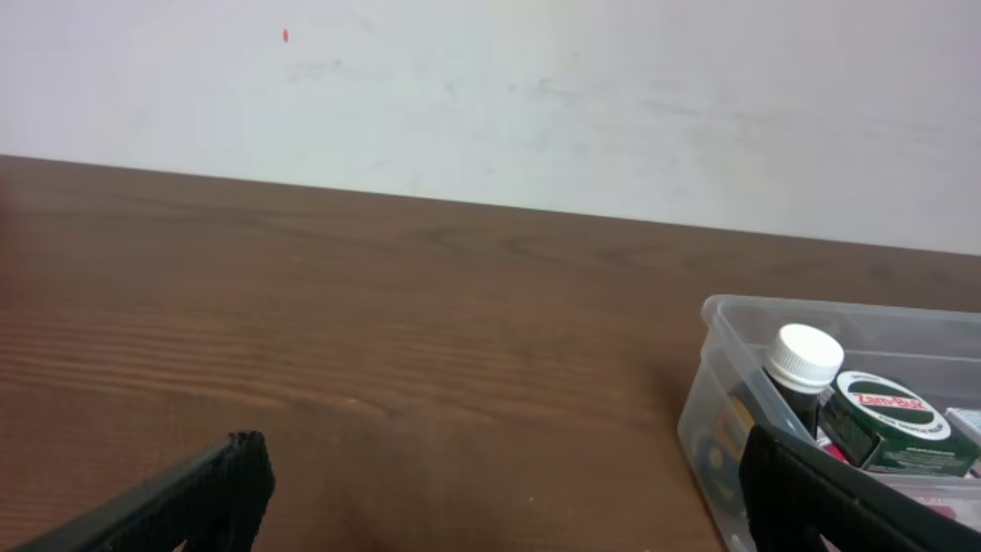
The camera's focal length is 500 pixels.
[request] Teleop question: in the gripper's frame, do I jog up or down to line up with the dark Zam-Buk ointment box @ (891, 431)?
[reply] Move down.
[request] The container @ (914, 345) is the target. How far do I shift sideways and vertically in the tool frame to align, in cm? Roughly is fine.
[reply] Move 27 cm right and 11 cm down.
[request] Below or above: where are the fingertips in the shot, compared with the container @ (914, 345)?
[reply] The fingertips appear below the container @ (914, 345) in the shot.
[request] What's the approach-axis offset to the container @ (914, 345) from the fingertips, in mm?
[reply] 197 mm or so.
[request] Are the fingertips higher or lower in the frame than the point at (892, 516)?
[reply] In the frame, the fingertips appear higher than the point at (892, 516).
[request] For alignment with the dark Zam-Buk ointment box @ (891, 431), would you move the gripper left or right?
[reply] Going by the photo, right.
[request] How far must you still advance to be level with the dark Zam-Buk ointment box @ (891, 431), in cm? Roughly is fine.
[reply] 13 cm from the fingertips.
